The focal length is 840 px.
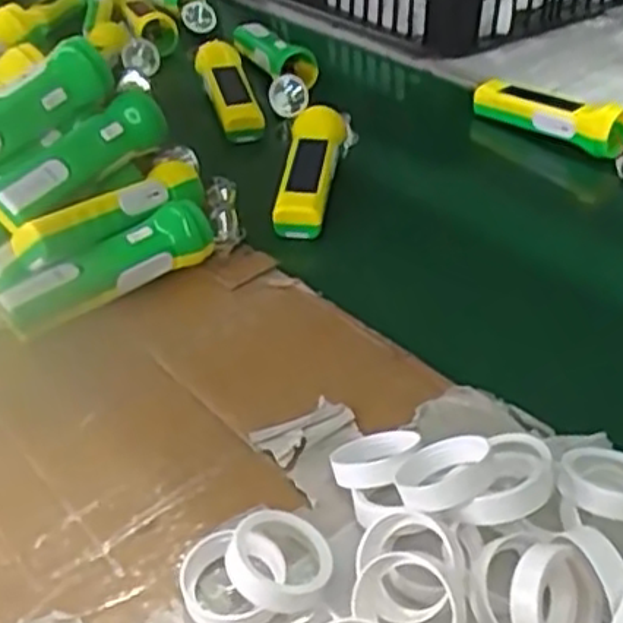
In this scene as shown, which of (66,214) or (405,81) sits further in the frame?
(405,81)

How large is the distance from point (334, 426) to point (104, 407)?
14.9 centimetres

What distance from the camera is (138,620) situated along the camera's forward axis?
42.5cm

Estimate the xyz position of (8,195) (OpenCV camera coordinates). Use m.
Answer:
(-0.224, -0.086, 0.622)

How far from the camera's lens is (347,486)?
466 mm

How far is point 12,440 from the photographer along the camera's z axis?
0.524m

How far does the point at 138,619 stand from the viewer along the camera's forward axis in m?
0.426

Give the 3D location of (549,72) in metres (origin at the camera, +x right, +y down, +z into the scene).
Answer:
(0.284, -0.286, 1.005)

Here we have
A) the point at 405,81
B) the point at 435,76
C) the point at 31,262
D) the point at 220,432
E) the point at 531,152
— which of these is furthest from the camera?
the point at 405,81

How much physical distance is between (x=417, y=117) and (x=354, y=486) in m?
0.681

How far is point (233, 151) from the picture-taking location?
883 millimetres

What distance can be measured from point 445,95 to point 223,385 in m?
0.570

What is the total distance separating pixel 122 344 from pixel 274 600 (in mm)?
242

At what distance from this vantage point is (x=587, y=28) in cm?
110.6

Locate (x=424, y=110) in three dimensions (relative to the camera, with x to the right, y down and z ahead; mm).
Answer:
(140, -248, 1036)

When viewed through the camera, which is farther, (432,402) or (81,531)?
(432,402)

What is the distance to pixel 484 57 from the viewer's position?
1.024 metres

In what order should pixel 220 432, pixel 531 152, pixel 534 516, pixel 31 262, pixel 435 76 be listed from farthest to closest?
pixel 435 76
pixel 531 152
pixel 31 262
pixel 220 432
pixel 534 516

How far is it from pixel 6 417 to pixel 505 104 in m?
0.592

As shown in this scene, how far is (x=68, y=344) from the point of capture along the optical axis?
0.593 m

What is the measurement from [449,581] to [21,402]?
0.301 meters

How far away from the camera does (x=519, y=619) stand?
1.301 feet
